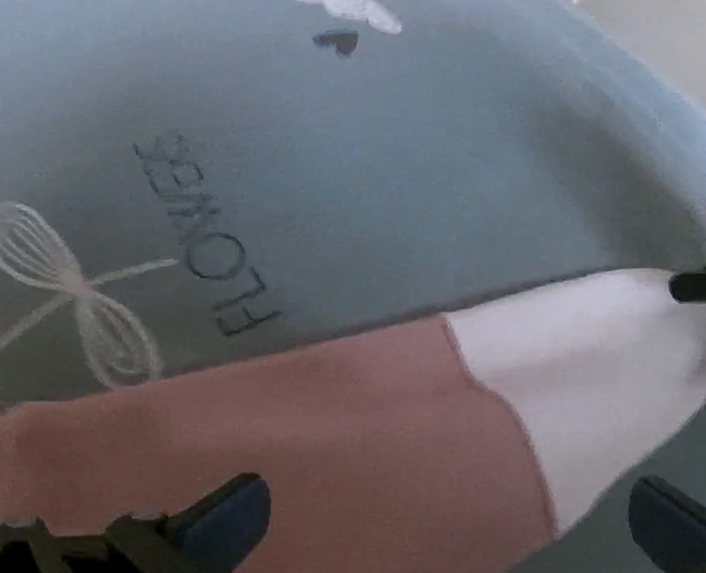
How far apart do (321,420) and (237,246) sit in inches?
4.08

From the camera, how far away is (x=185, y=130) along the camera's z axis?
0.33 meters

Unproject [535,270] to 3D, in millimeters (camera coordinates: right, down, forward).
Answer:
(99, -9, 306)

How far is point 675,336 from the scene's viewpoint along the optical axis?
11.05 inches

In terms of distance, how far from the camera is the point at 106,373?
236 mm

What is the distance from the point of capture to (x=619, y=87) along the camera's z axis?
45.1 cm

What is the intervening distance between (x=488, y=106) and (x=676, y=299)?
188 mm

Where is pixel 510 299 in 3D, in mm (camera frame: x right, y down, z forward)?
(78, 6, 283)

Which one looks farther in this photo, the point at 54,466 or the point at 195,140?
the point at 195,140

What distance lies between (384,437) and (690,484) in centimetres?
15.8

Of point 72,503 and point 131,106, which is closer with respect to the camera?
point 72,503

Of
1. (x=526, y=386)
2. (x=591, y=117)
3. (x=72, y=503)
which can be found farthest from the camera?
(x=591, y=117)

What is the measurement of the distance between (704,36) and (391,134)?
2.973ft

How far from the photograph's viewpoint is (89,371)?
0.23 metres

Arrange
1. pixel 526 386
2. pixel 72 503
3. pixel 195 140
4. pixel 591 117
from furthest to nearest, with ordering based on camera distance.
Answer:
pixel 591 117, pixel 195 140, pixel 526 386, pixel 72 503

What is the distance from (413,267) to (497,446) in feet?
0.34

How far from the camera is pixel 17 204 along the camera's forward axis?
0.28 m

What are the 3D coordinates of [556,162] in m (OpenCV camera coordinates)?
(0.132, -0.085, 0.365)

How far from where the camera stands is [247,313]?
0.27 metres

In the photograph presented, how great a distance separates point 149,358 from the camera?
245 millimetres

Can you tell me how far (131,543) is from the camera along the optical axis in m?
0.09

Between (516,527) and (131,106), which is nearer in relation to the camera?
(516,527)

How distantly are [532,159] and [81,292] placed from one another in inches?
11.05
